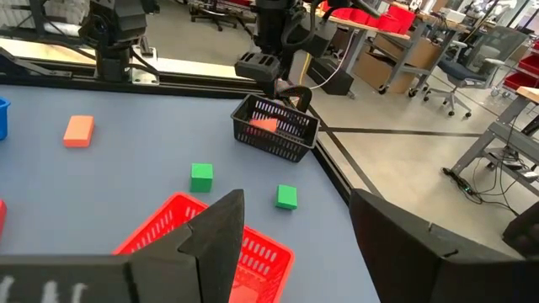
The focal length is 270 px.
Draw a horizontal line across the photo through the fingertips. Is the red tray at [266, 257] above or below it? below
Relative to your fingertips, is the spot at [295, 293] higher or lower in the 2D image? lower
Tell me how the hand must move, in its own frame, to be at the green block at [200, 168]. left: 0.110 m / down: 0.102 m / forward: 0.259 m
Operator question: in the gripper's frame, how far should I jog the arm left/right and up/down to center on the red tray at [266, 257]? left: 0.015 m / down: 0.160 m
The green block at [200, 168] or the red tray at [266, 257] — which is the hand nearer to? the red tray
